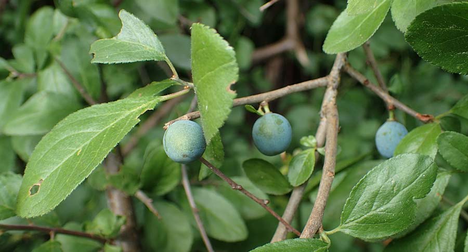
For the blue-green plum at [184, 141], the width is 0.012 metres.
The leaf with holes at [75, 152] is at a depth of 0.187 metres.
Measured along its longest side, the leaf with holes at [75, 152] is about 0.049 metres.
